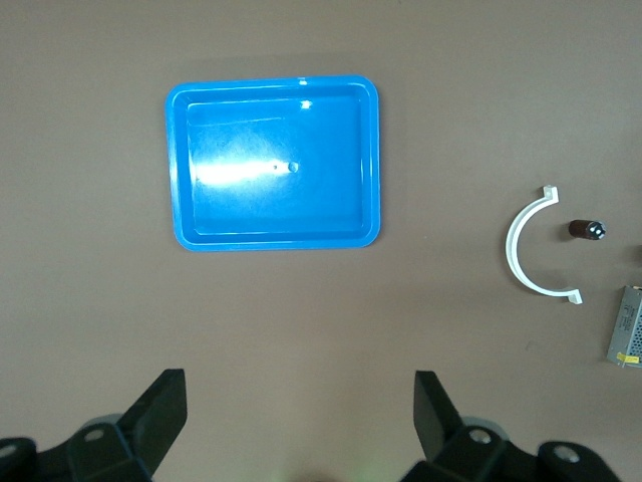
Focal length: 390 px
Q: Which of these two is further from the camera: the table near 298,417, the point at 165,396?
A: the table near 298,417
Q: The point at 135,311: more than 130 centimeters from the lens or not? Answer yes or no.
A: no
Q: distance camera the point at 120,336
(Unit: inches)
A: 26.9 inches
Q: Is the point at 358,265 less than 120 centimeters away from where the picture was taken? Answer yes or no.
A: yes
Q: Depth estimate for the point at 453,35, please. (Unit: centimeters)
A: 60.5 centimeters
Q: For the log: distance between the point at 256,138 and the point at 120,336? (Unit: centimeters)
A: 42.2 centimeters
